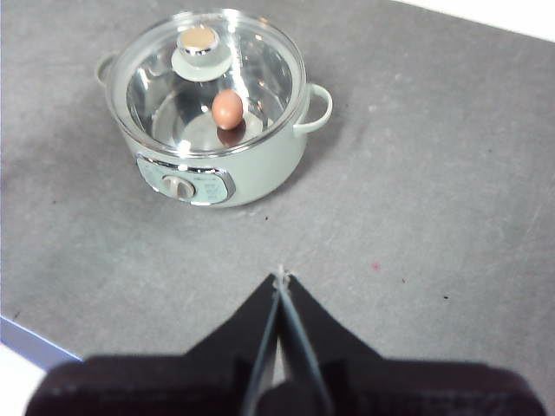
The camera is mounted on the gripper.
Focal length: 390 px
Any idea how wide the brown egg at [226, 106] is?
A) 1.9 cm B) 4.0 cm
B) 4.0 cm
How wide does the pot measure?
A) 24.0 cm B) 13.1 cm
A) 24.0 cm
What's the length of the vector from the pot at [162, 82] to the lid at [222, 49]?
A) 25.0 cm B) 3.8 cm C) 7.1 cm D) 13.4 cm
D) 13.4 cm
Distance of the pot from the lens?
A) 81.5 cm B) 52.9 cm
B) 52.9 cm
